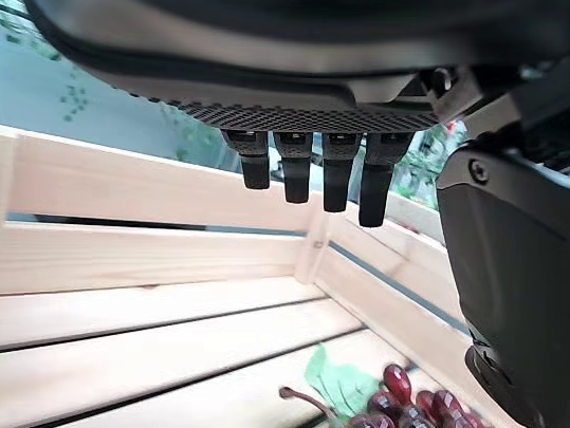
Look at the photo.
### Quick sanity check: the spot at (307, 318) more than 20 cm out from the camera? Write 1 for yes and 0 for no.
1

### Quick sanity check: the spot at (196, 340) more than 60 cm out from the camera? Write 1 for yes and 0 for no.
0

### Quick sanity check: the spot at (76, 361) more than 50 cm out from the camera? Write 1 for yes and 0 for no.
0

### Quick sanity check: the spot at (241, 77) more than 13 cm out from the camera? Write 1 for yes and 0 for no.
0

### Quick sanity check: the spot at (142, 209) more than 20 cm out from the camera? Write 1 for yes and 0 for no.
1

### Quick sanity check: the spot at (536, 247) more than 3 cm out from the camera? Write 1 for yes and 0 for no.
1

